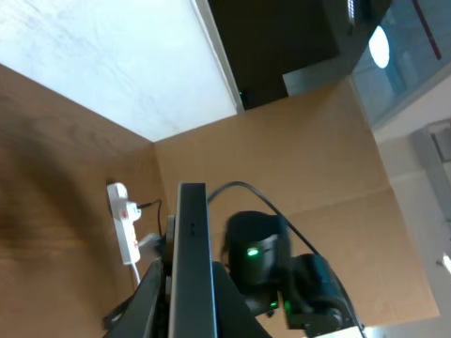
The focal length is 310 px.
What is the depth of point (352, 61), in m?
1.097
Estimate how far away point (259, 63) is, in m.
0.956
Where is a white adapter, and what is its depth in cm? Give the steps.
Location: (126, 211)
Edges: (120, 183), (136, 261)
Size in pixels = √((136 - 120)² + (261 - 183)²) = 80 px
Physical size ≈ 20.6 cm
Depth = focal length × physical size / size in pixels = 310 × 20.6 / 80 = 79.8 cm
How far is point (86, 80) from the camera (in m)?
0.682
